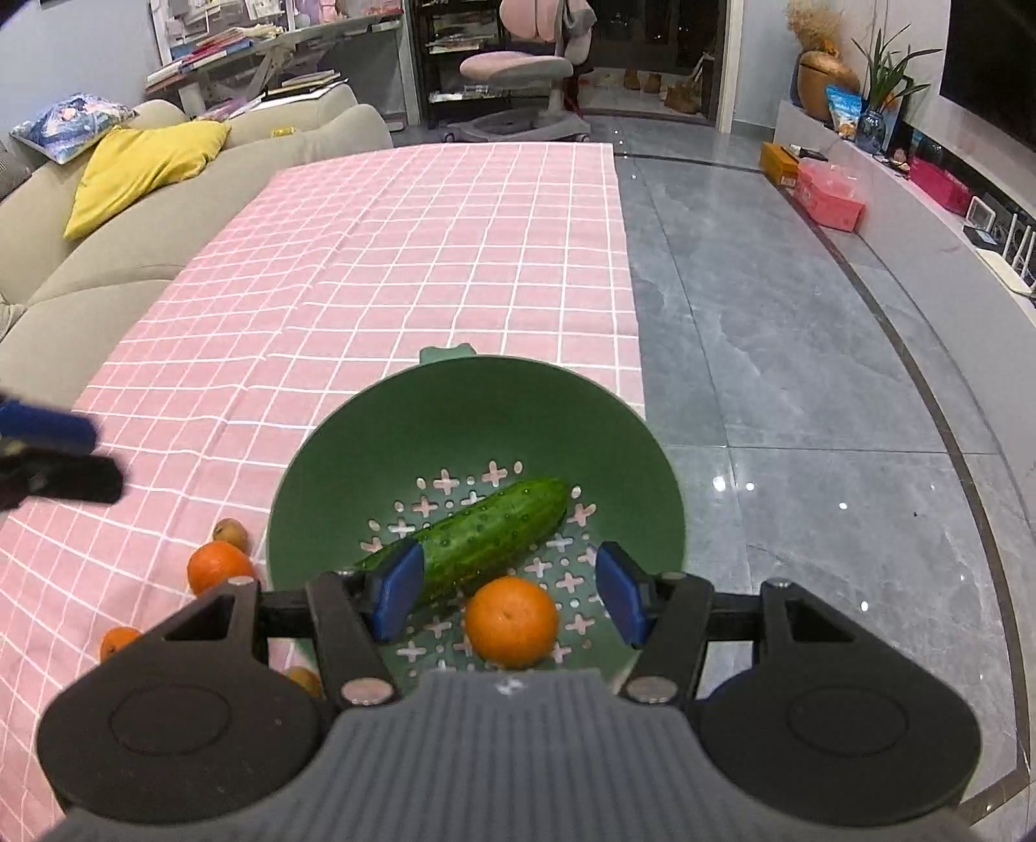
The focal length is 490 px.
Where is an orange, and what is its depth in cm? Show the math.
Position in the image: (512, 622)
Endpoints: (464, 622), (559, 622)
Size in the image = 559 - 464 = 95 px
Real size: about 4.7 cm
Distance = focal length * real size / size in the image = 490 * 4.7 / 95 = 24.2 cm
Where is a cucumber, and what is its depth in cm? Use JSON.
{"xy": [483, 538], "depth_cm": 24.8}
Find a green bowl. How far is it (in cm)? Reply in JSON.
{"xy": [641, 454], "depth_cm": 24.1}
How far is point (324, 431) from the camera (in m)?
0.249
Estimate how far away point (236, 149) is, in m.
0.988
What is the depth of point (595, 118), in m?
2.266
